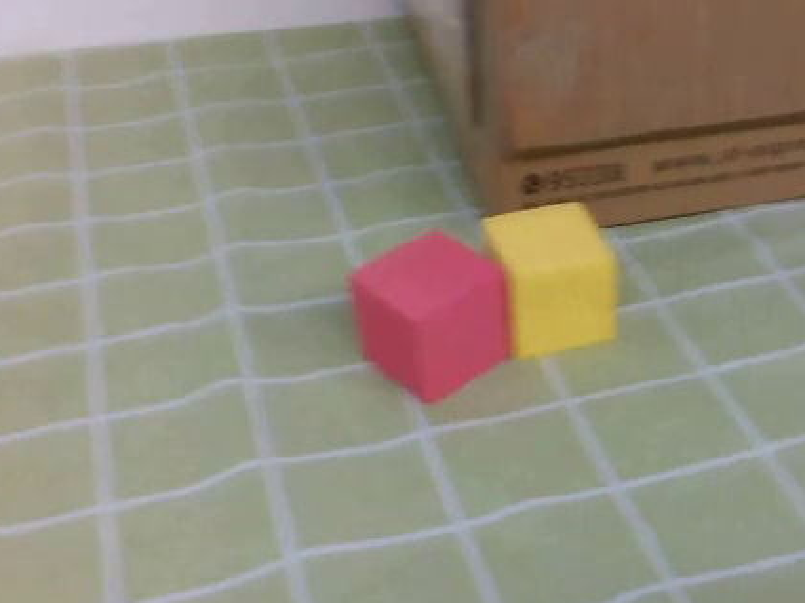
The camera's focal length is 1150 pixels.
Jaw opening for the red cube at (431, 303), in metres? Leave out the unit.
0.055

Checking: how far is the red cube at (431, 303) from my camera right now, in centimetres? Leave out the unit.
35.8

